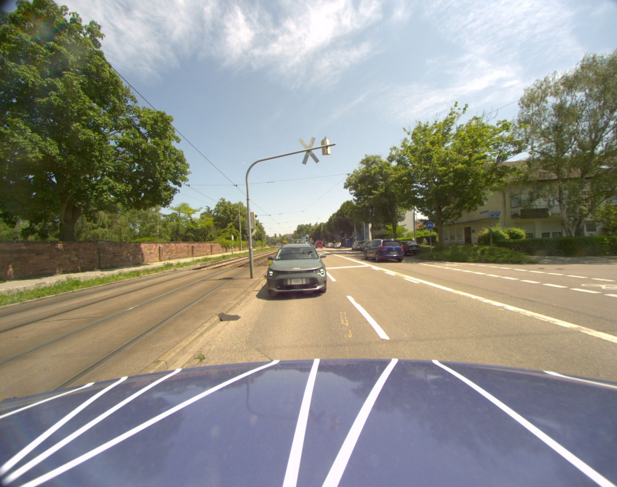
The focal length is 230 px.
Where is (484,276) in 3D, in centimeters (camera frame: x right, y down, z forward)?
(729, 136, 918)

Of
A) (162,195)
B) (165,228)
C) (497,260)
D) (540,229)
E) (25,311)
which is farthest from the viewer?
(165,228)

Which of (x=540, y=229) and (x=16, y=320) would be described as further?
(x=540, y=229)

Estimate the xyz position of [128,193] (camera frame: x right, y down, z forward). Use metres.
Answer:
(-12.18, -3.43, 16.25)

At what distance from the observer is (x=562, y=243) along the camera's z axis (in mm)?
15108

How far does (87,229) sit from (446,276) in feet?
214

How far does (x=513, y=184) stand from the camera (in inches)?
732

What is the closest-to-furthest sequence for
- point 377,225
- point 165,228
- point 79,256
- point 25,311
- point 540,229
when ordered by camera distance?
1. point 25,311
2. point 79,256
3. point 540,229
4. point 377,225
5. point 165,228

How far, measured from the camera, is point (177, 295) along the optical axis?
813cm

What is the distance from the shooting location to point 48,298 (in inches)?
322

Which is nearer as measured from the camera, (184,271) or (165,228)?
(184,271)

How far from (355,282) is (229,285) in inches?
202

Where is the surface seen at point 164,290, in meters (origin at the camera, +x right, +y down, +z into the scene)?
(-5.55, 1.83, 9.16)

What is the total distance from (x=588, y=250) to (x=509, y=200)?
8096 millimetres

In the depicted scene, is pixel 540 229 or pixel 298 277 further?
pixel 540 229

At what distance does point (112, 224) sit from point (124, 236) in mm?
14901

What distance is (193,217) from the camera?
215ft

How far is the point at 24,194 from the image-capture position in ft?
40.4

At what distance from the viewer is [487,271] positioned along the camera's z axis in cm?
1068

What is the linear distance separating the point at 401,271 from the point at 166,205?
1921cm

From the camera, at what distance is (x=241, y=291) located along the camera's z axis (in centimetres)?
812

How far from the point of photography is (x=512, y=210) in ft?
69.5

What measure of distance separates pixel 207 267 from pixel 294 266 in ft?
48.5
